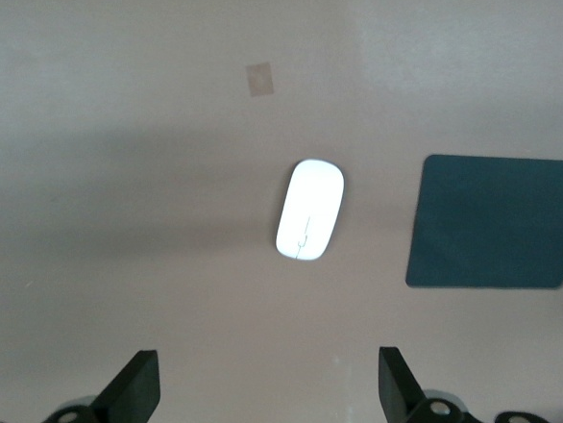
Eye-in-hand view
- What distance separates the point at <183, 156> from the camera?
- The depth is 0.395 meters.
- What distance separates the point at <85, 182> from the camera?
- The depth is 0.399 meters.
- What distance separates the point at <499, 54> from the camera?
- The depth is 0.373 meters.
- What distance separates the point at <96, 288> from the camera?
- The depth is 0.436 meters.
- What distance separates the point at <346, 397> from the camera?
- The depth is 0.495 meters.
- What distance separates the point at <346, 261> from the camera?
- The depth is 0.437 meters.
